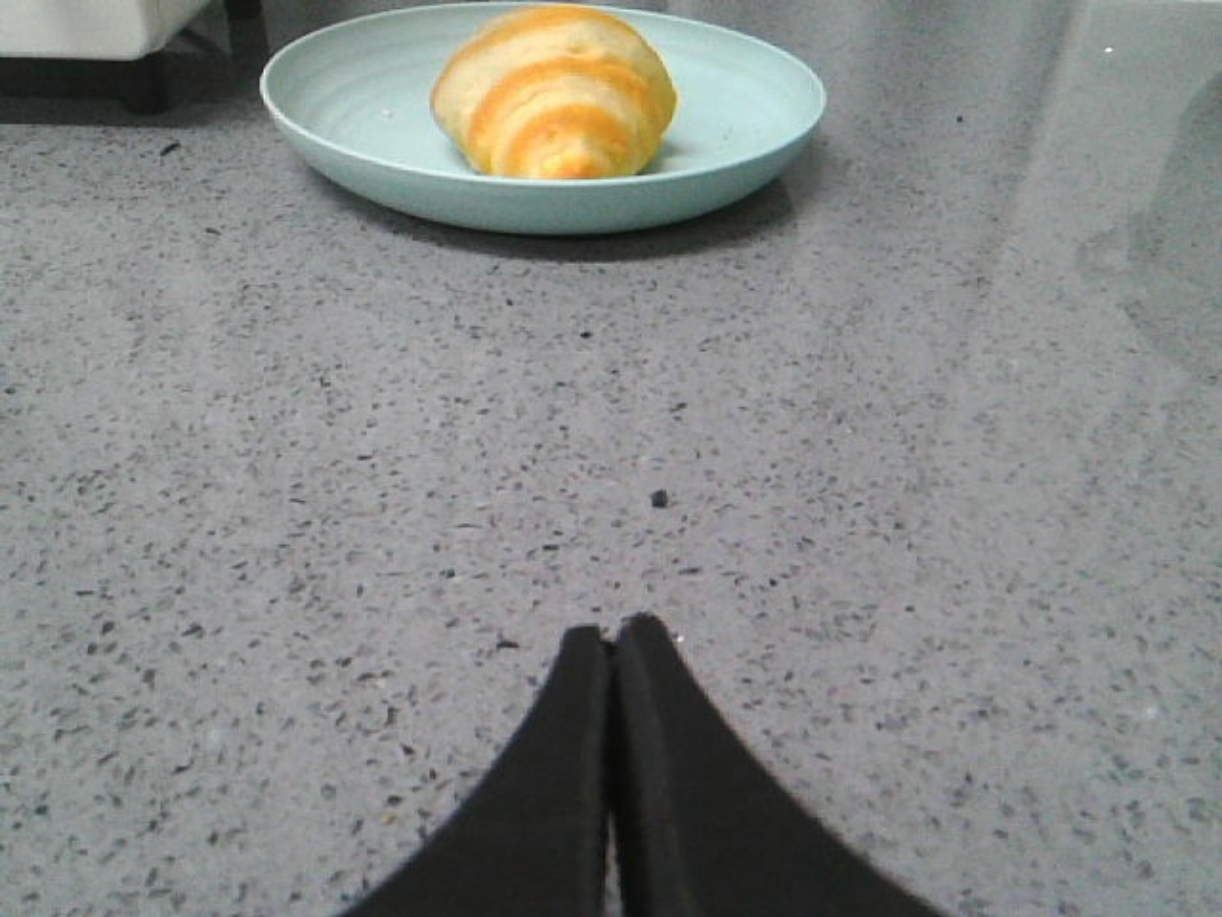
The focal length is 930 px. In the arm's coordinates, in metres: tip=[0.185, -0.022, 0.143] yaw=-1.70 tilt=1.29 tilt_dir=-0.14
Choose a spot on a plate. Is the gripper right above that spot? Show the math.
Plate: at (745, 134)
Where the gripper would land: (621, 857)
Error right in the picture: about 0.057 m
Error up in the picture: about 0.294 m
Picture right, in the arm's axes = (cos(yaw), sin(yaw)) = (cos(-1.70), sin(-1.70)) = (-0.129, -0.992)
Picture up, in the arm's axes = (-sin(yaw), cos(yaw)) = (0.992, -0.129)
Move = error right * picture right + error up * picture up = 0.057 * (-0.129, -0.992) + 0.294 * (0.992, -0.129) = (0.284, -0.094) m
New position = tip + move = (0.185, -0.022) + (0.284, -0.094) = (0.469, -0.116) m
Length of the move = sqrt(0.284^2 + (-0.094)^2) = 0.299 m
Lined up (within 0.02 m)? 0.299 >= 0.02, so no
